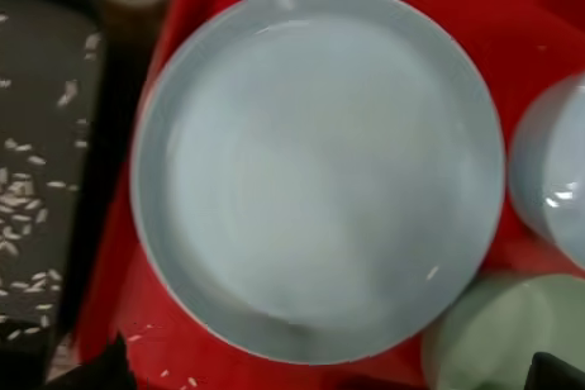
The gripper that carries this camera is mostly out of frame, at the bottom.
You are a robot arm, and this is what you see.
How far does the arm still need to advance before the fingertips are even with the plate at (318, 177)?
About 0.137 meters, forward only.
